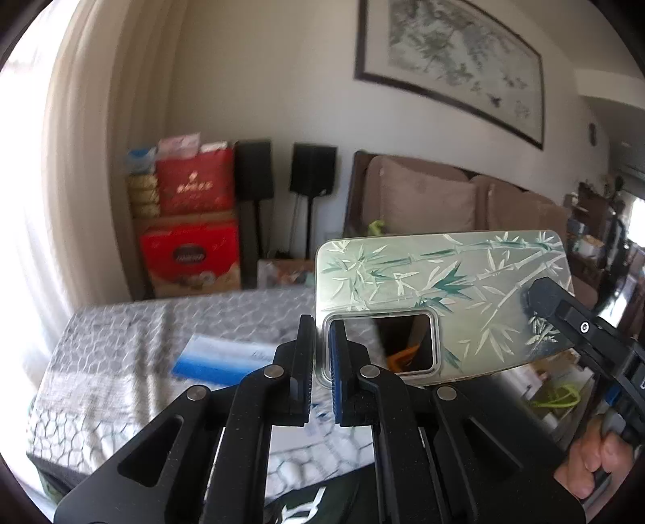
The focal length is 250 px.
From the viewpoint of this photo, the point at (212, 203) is 75.2 cm away.
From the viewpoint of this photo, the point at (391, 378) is 7.1 cm away.
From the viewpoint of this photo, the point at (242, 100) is 93.4 cm away.
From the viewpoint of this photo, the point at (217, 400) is 6.4 cm away.
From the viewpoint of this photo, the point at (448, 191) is 102.7 cm away.
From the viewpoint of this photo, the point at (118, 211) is 57.4 cm away.
